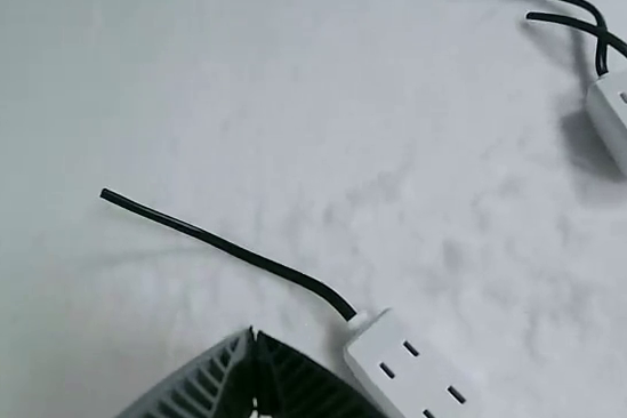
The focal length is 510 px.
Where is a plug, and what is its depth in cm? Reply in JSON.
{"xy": [618, 98], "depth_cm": 22.5}
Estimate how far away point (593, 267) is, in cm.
21.1
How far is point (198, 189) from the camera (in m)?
0.262
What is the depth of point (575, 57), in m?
0.261
